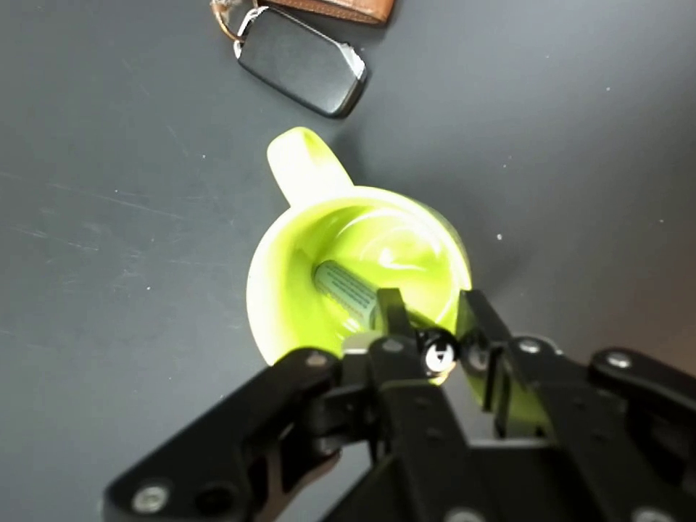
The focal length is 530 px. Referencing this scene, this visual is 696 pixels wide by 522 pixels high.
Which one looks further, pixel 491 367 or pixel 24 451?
pixel 24 451

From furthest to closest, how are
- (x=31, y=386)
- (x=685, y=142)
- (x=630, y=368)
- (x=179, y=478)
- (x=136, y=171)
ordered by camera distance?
(x=31, y=386) > (x=136, y=171) > (x=685, y=142) > (x=630, y=368) > (x=179, y=478)

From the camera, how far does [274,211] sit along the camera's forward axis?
305mm

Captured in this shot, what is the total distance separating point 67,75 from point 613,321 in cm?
34.4

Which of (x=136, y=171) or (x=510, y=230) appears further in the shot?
(x=136, y=171)

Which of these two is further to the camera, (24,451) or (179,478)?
(24,451)

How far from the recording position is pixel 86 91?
32.3 cm

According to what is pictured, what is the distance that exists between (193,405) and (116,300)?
8.3cm

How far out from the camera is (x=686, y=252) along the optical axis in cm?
26.0

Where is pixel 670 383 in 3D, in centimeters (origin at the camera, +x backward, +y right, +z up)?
(-11.3, 6.8, -2.6)

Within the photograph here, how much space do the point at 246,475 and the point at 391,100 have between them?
23.2cm

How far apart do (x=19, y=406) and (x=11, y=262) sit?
100 millimetres

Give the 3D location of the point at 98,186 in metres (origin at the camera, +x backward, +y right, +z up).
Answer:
(-0.329, -0.156, 0.046)

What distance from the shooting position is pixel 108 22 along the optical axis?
315mm

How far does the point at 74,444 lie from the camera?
0.356m

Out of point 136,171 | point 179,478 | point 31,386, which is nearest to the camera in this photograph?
point 179,478

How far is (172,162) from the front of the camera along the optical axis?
1.036ft

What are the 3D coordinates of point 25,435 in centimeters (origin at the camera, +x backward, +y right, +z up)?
(-36.5, -22.4, -12.1)

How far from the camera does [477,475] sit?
78mm

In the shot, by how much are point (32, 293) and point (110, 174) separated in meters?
0.101

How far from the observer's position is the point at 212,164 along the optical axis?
0.310 metres

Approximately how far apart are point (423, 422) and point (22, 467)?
386 millimetres

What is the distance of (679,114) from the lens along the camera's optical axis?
0.833ft
